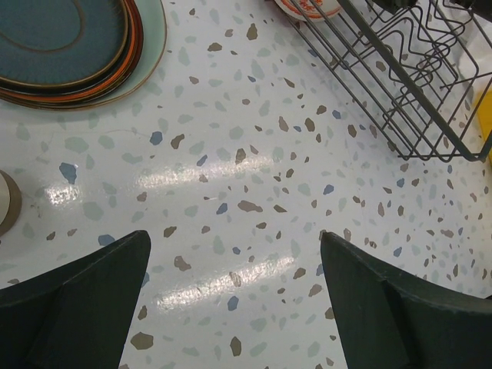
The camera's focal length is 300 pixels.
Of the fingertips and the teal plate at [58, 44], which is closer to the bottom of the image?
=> the fingertips
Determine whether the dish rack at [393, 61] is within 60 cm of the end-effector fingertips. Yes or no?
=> yes
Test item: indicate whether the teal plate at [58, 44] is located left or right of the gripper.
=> left
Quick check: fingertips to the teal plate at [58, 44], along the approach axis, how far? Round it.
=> 18 cm
